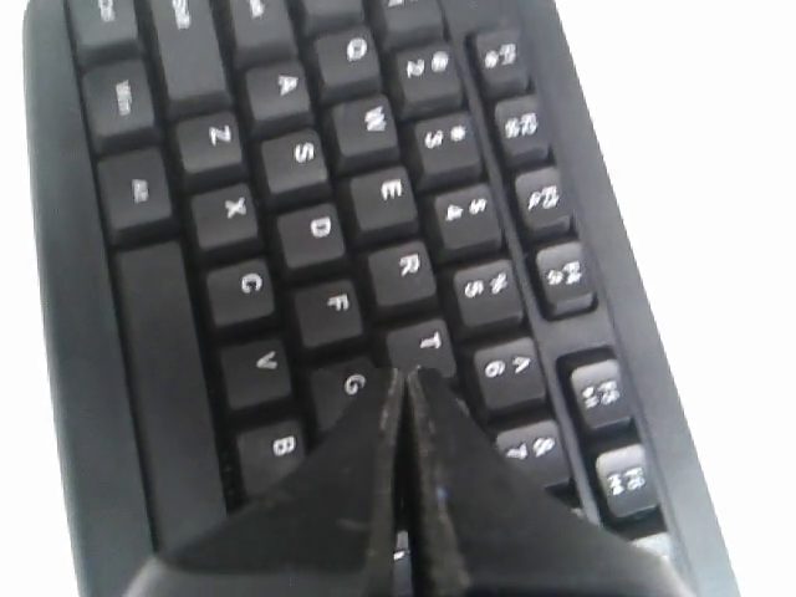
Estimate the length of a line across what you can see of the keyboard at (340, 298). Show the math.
Actual span ≈ 14.4 cm
Edge pixels: (42, 298), (644, 298)
Apparent span = 644 − 42 = 602 px
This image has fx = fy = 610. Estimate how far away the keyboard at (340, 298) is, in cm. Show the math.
Distance from the camera = focal length × actual span / apparent span = 610 × 14.4 / 602 = 14.6 cm
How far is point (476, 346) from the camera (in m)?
0.14
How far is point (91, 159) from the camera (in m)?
0.15
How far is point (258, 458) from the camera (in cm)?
13.7
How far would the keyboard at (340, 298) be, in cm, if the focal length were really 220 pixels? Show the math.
Distance from the camera = focal length × actual span / apparent span = 220 × 14.4 / 602 = 5.3 cm
